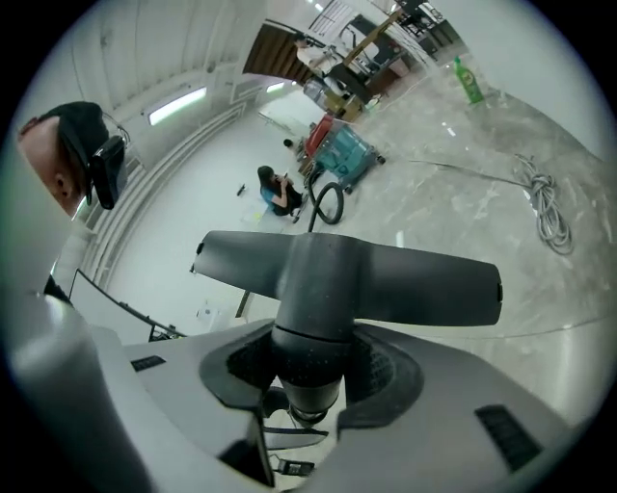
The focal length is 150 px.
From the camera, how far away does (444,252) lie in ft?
1.070

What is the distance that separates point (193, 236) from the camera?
2.314 metres

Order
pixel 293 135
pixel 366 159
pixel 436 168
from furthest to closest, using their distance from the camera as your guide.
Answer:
pixel 293 135
pixel 366 159
pixel 436 168

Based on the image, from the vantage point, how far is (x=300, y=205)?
219.4 centimetres

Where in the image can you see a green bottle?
(467, 82)

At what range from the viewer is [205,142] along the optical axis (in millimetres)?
2643

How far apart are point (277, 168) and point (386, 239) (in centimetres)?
391.7

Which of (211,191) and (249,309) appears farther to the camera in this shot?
(211,191)

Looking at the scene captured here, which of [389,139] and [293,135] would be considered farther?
[293,135]

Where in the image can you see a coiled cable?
(545, 206)

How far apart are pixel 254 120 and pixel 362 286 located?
5596 mm

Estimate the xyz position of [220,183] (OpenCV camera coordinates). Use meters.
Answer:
(-2.016, -1.474, 2.732)

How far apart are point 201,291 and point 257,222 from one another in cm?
162.7

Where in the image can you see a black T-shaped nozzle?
[386, 280]

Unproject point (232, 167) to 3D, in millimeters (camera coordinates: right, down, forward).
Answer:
(-1882, -1980, 2937)

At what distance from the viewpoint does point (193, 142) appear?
221.2 centimetres

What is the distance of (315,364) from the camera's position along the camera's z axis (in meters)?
0.071

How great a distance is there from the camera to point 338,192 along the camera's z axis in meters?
0.829

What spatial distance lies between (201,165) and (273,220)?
230.5cm

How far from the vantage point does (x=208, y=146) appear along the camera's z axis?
8.782 feet
